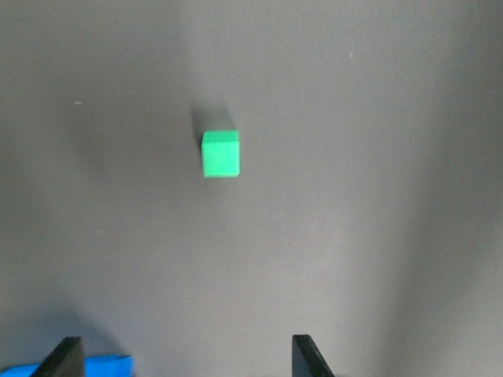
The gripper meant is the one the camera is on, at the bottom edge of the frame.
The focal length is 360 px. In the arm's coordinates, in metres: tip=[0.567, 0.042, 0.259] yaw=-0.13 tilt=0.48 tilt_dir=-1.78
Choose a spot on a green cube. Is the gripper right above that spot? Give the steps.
Green cube: pixel (220, 146)
Spot straight below the gripper: (208, 163)
Gap right in the image ≈ 0.012 m
Gap up in the image ≈ 0.017 m
Image right, in the arm's axes = (cos(yaw), sin(yaw)) = (cos(-0.13), sin(-0.13)) = (0.992, -0.130)
Image up, in the arm's axes = (-sin(yaw), cos(yaw)) = (0.130, 0.992)
Move = gap right * image right + gap up * image up = 0.012 * (0.992, -0.130) + 0.017 * (0.130, 0.992) = (0.014, 0.015) m
Target = tip + move = (0.567, 0.042) + (0.014, 0.015) = (0.581, 0.057) m
Distance to move = sqrt(0.014^2 + 0.015^2) = 0.021 m
Lined up (within 0.02 m)? 0.021 >= 0.02, so no
